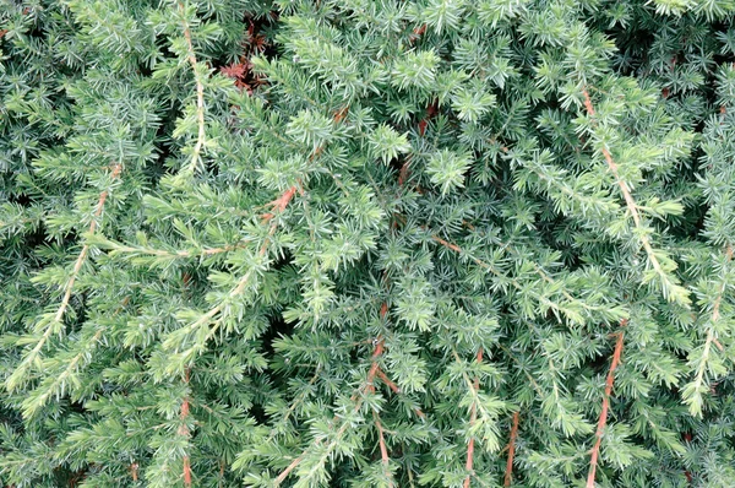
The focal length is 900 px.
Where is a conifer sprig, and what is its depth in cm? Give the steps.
Location: (67, 291)
Edge pixels: (14, 389), (121, 166)
Size in the image = sqrt((121 - 14)**2 + (389 - 166)**2) = 247 px
Real size ~ 15.4 cm
Distance from the camera = focal length * real size / size in the image = 900 * 15.4 / 247 = 56.1 cm
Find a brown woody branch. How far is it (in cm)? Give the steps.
Location: (626, 196)
Edge pixels: (582, 91), (665, 282)
Size in the image = sqrt((665 - 582)**2 + (282 - 91)**2) = 208 px
Real size ~ 12.4 cm
Distance from the camera = focal length * real size / size in the image = 900 * 12.4 / 208 = 53.7 cm
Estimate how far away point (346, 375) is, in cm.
61.3
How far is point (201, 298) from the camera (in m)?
0.601
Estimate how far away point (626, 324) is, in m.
0.592
